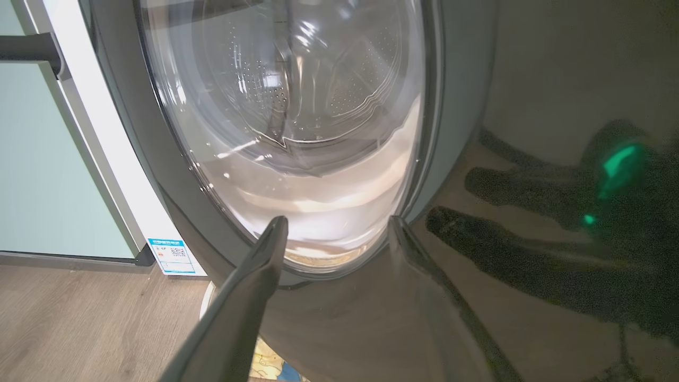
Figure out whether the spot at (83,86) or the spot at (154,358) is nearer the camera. The spot at (83,86)
